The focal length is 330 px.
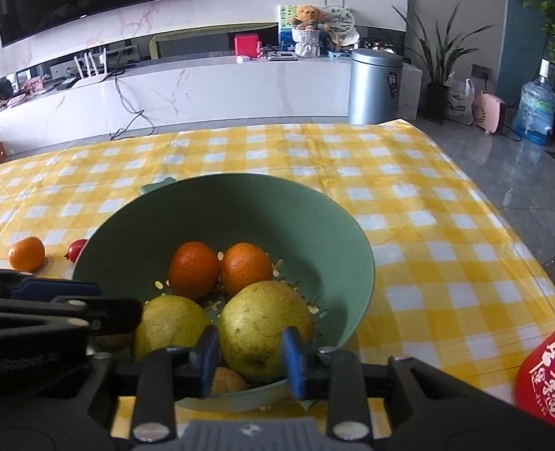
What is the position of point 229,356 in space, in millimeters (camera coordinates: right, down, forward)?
(-28, 79, 194)

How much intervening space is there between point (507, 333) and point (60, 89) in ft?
6.824

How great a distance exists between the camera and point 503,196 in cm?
121.3

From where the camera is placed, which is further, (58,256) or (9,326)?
(58,256)

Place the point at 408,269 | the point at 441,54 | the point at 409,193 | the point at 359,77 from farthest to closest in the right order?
the point at 441,54
the point at 359,77
the point at 409,193
the point at 408,269

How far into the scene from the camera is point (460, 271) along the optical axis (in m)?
0.301

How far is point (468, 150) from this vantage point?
5.057ft

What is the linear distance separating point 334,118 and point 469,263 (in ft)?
5.088

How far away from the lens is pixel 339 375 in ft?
0.262

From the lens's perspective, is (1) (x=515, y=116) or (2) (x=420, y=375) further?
(1) (x=515, y=116)

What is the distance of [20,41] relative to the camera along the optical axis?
1409mm

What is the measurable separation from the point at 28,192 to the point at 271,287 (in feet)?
1.526

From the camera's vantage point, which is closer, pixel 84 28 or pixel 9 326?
pixel 9 326

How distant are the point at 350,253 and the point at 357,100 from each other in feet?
4.823

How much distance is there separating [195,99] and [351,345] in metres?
1.644

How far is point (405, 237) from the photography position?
34.0cm

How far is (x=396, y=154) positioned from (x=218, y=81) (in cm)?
134.2

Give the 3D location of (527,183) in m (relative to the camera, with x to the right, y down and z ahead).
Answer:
(1.219, -0.229, 1.315)

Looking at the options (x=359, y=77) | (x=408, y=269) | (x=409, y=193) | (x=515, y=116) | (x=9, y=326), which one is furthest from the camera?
(x=515, y=116)

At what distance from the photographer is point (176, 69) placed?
152.6 cm

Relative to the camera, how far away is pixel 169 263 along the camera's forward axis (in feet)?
0.947

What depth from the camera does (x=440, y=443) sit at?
4.8 centimetres

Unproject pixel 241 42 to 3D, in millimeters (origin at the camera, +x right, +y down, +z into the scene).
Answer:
(-176, -981, 1630)
